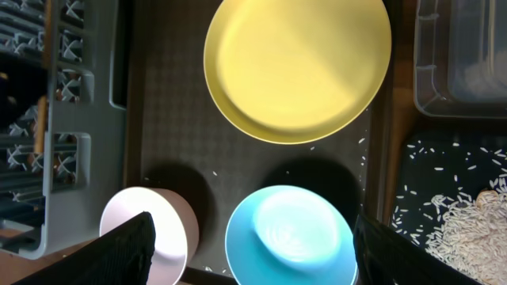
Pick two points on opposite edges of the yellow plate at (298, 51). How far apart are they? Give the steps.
True size ≈ 18.2 cm
Opposite edges: (204, 72), (386, 72)
Size in pixels = 386 - 204 = 182 px
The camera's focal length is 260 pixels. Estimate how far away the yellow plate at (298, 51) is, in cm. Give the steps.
Depth = focal length * true size / size in pixels = 260 * 18.2 / 182 = 26.0 cm
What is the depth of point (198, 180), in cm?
30.9
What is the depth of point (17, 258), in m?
0.42
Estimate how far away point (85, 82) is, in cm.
28.6
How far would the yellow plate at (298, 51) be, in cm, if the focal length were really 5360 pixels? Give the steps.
Depth = focal length * true size / size in pixels = 5360 * 18.2 / 182 = 536.0 cm
